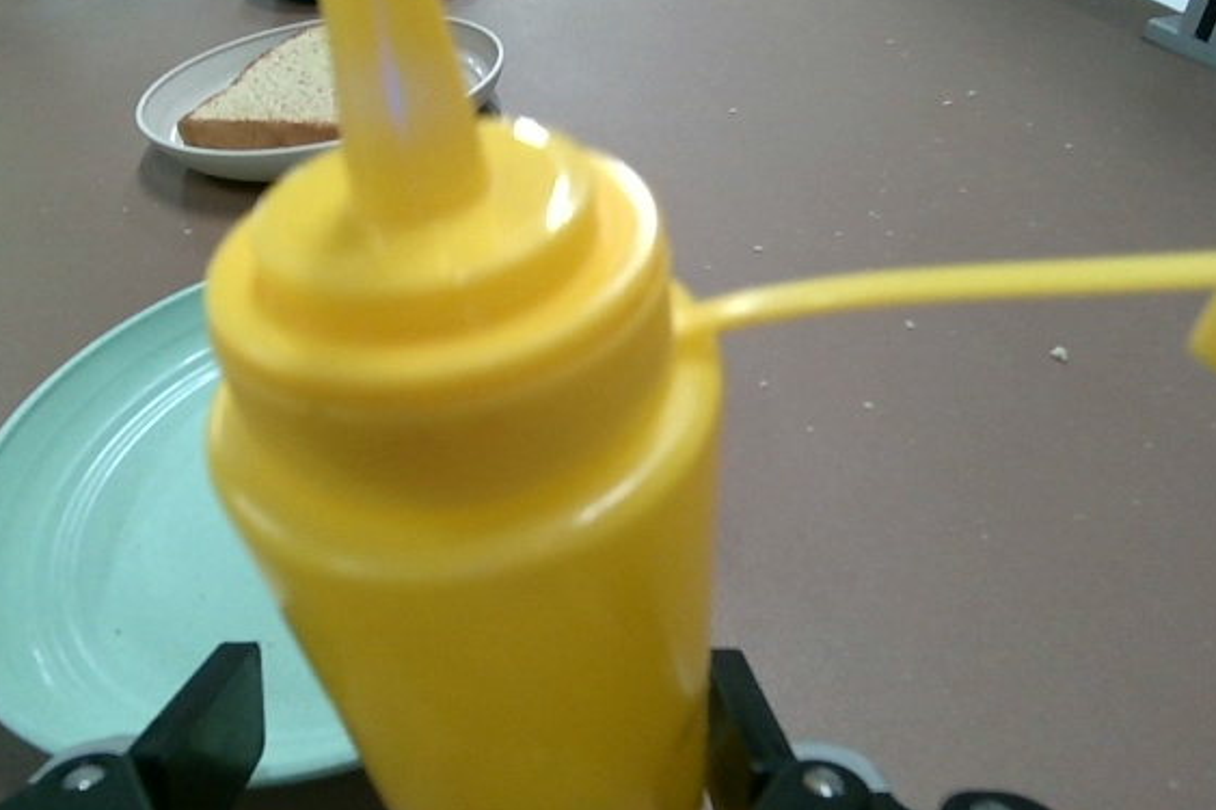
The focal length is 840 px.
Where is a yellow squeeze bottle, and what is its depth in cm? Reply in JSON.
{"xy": [463, 430], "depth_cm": 5.6}
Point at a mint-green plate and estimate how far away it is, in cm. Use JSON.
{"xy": [93, 569], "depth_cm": 22.6}
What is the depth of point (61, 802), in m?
0.103
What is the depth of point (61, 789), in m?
0.104
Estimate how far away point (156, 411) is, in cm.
27.2
